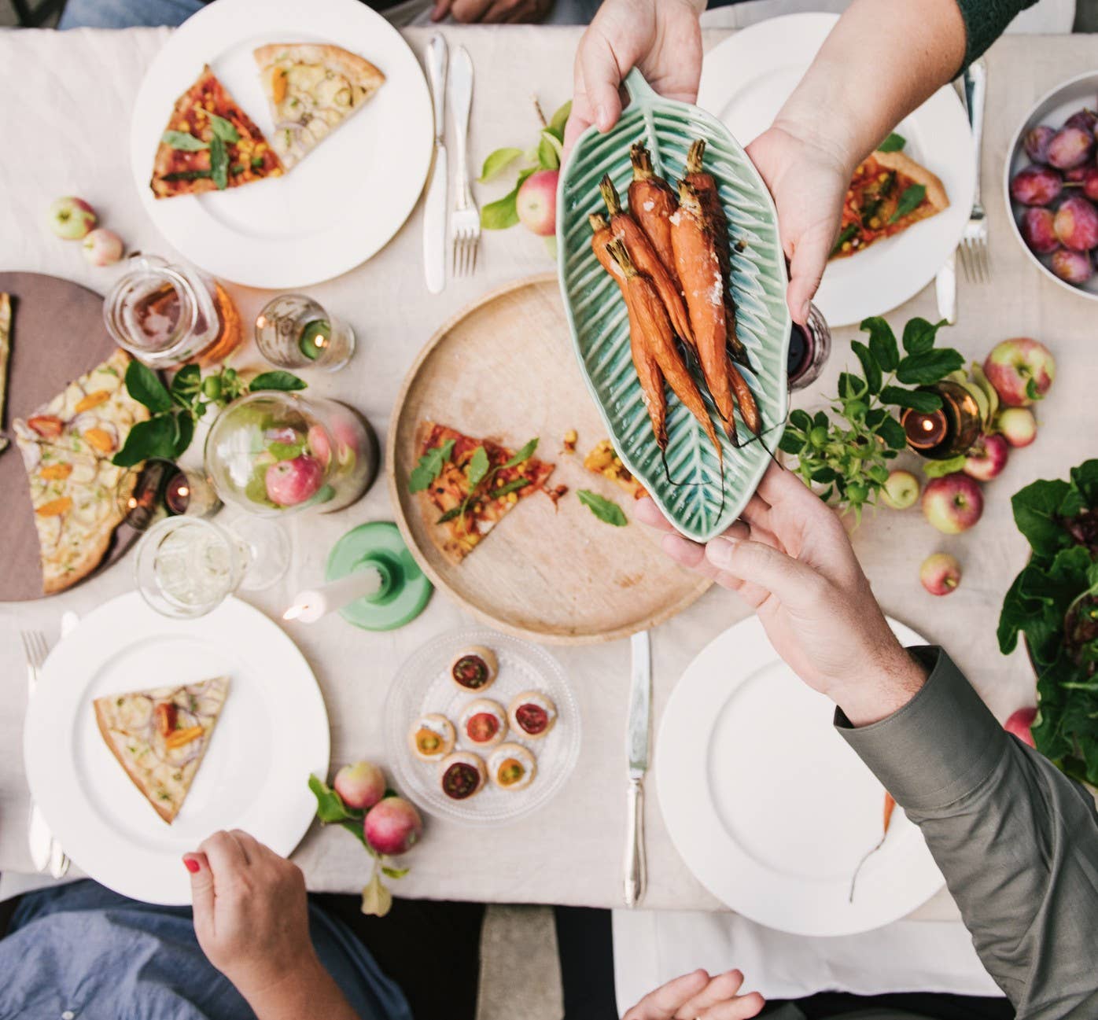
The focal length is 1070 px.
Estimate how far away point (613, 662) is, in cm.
96.0
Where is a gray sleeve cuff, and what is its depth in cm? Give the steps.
Pixel: (931, 740)
Opposite edges: (881, 779), (979, 698)
Size in the image = sqrt((979 - 881)**2 + (779 - 698)**2) = 127 px
Physical size ~ 9.1 cm
Depth = focal length * physical size / size in the image = 1070 * 9.1 / 127 = 76.7 cm
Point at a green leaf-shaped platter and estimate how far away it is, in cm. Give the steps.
Pixel: (613, 325)
Opposite edges: (635, 71), (709, 539)
Size in the image = sqrt((709 - 635)**2 + (539 - 71)**2) = 474 px
Physical size ~ 35.2 cm
Depth = focal length * physical size / size in the image = 1070 * 35.2 / 474 = 79.5 cm
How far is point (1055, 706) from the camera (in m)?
0.819
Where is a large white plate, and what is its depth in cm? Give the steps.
Pixel: (781, 797)
Opposite edges: (688, 665), (871, 927)
Size in the image = sqrt((871 - 688)**2 + (927 - 665)**2) = 320 px
Physical size ~ 27.5 cm
Depth = focal length * physical size / size in the image = 1070 * 27.5 / 320 = 92.0 cm
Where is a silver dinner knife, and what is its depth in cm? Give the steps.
Pixel: (638, 764)
Opposite edges: (631, 905), (642, 631)
Size in the image = sqrt((642 - 631)**2 + (905 - 631)**2) = 274 px
Physical size ~ 24.0 cm
Depth = focal length * physical size / size in the image = 1070 * 24.0 / 274 = 93.7 cm
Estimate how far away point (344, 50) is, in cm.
94.9
